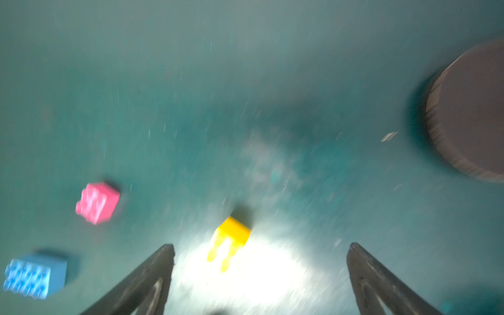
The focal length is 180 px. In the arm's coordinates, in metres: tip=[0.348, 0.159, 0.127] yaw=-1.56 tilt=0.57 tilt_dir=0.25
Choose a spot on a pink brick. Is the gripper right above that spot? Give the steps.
Pink brick: at (97, 205)
Where the gripper would land: (271, 210)
Offset right in the image ≈ -0.218 m
Offset up in the image ≈ 0.002 m
Image right, in the arm's axes = (cos(yaw), sin(yaw)) = (cos(-1.56), sin(-1.56)) = (0.011, -1.000)
Image up, in the arm's axes = (-sin(yaw), cos(yaw)) = (1.000, 0.011)
Move = offset right × image right + offset up × image up = -0.218 × (0.011, -1.000) + 0.002 × (1.000, 0.011) = (0.000, 0.218) m
New position = tip + move = (0.348, 0.159) + (0.000, 0.218) = (0.348, 0.377) m
Length of the move = √(0.000² + 0.218²) = 0.218 m
Lined up (within 0.02 m)? 0.218 ≥ 0.02, so no
